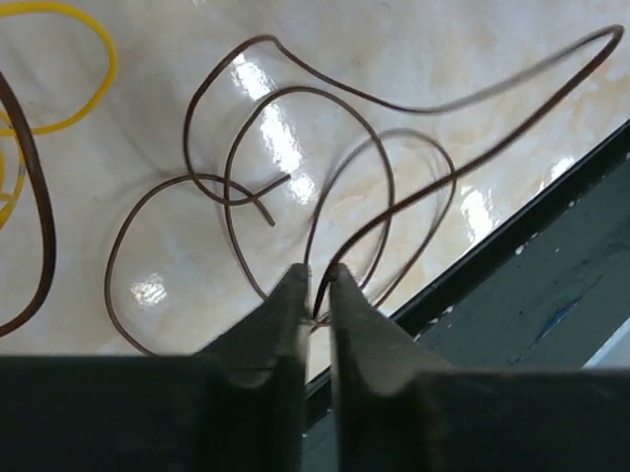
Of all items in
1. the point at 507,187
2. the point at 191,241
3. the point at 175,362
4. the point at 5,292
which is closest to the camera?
the point at 175,362

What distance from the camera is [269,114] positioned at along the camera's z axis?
0.566 feet

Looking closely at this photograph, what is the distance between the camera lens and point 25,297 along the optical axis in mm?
150

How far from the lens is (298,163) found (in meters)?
0.18

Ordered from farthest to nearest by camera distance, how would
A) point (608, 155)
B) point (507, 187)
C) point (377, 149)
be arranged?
1. point (608, 155)
2. point (507, 187)
3. point (377, 149)

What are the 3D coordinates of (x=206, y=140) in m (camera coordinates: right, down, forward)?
(-0.037, -0.032, 0.164)

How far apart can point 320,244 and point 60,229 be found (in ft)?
0.31

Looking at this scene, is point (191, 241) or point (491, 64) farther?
point (491, 64)

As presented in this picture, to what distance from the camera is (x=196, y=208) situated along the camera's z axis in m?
0.17

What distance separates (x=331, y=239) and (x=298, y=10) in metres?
0.09

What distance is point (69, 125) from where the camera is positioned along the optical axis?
142 millimetres

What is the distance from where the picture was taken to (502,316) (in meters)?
0.27

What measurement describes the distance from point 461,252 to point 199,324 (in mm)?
133

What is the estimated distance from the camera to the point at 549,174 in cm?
26.2

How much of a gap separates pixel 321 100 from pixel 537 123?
129 mm

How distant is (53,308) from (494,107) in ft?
0.66

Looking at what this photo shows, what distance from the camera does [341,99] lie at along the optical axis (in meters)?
0.18

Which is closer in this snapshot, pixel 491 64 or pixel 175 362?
pixel 175 362

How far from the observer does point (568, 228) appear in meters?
0.28

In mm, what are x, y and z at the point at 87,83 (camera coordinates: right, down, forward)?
(-67, -45, 141)

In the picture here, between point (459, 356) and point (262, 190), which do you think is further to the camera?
point (459, 356)

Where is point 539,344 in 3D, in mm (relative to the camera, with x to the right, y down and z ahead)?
(131, 64, 289)

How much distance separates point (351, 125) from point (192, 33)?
6.9 cm
